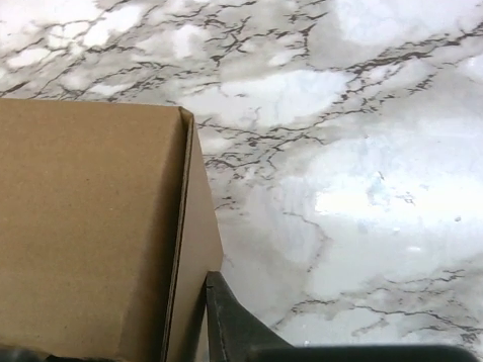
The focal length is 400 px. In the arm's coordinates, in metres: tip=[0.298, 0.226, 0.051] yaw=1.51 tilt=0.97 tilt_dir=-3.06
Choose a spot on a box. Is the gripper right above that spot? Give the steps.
Box: pixel (47, 227)
Spot straight below the gripper: (187, 282)
Offset right in the image ≈ -0.012 m
Offset up in the image ≈ 0.015 m
Image right, in the arm's axes = (cos(yaw), sin(yaw)) = (cos(1.51), sin(1.51)) = (0.061, 0.998)
Image up, in the arm's axes = (-sin(yaw), cos(yaw)) = (-0.998, 0.061)
Move = offset right × image right + offset up × image up = -0.012 × (0.061, 0.998) + 0.015 × (-0.998, 0.061) = (-0.016, -0.011) m
Target = tip + move = (0.298, 0.226) + (-0.016, -0.011) = (0.282, 0.215) m
Length of the move = √((-0.016)² + (-0.011)²) = 0.019 m
Lined up (within 0.02 m)? 0.019 < 0.02, so yes
